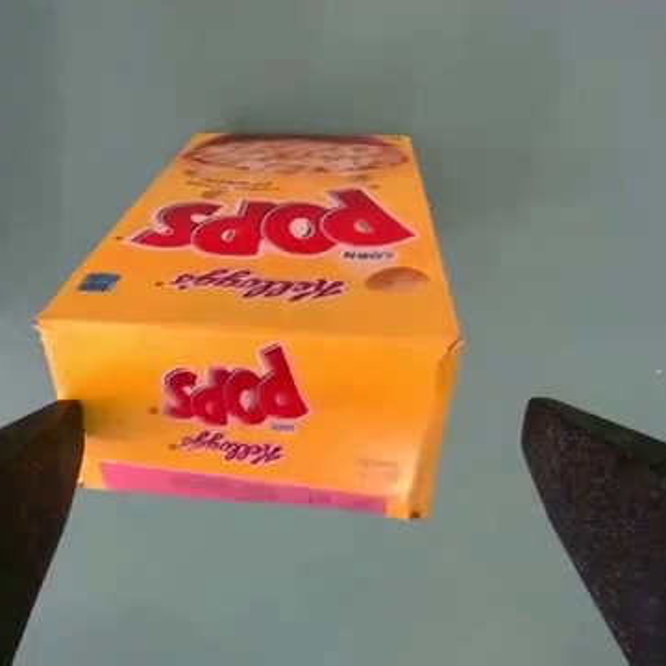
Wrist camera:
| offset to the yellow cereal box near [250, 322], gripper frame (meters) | left: 0.01, then up: 0.02, then back: 0.00 |
